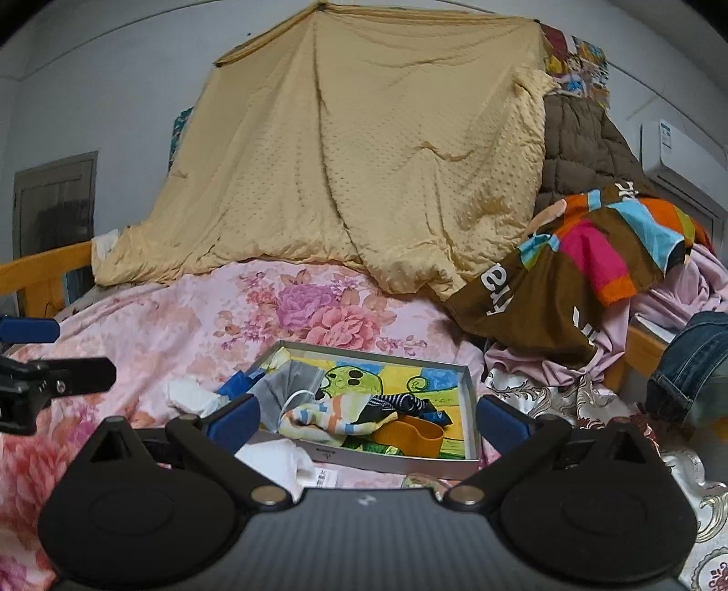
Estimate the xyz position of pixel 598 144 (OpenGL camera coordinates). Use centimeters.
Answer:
(59.0, 44.3, -63.5)

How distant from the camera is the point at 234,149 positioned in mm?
968

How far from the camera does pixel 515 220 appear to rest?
695mm

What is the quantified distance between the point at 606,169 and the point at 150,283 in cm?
118.9

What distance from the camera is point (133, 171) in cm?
114.3

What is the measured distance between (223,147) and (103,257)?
583mm

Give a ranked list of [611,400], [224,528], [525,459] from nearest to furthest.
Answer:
1. [224,528]
2. [525,459]
3. [611,400]

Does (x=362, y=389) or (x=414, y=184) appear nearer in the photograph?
(x=362, y=389)

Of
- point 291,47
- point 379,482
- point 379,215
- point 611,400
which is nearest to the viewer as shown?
point 379,482

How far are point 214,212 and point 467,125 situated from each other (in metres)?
0.81

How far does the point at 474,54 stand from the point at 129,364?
1396mm

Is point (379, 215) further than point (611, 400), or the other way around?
point (379, 215)

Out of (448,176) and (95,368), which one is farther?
(448,176)

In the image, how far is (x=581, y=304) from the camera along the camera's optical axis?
0.48 meters

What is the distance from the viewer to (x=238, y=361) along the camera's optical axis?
21.91 inches

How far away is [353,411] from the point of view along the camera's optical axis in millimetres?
424

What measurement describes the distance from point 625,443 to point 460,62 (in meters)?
1.32

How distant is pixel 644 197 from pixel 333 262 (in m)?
0.77

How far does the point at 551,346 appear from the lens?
479 millimetres

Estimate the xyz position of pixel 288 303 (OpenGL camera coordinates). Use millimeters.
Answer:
(-170, 28, -705)

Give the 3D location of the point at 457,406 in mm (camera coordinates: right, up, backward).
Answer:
(144, -144, -520)

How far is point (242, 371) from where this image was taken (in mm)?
509

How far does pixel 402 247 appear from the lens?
0.76 metres
